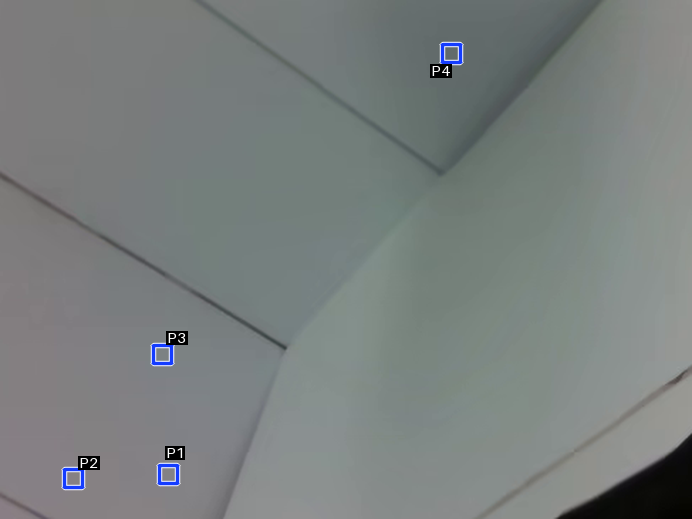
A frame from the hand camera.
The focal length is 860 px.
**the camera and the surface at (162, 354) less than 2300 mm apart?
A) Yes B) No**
A

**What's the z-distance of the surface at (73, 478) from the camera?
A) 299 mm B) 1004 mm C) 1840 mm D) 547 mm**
B

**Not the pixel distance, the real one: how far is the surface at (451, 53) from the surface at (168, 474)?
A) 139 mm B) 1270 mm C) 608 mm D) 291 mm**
C

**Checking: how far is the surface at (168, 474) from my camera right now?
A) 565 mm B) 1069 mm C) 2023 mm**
B

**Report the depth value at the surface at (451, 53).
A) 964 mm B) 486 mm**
A

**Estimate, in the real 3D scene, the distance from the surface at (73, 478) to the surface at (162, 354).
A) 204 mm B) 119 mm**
A

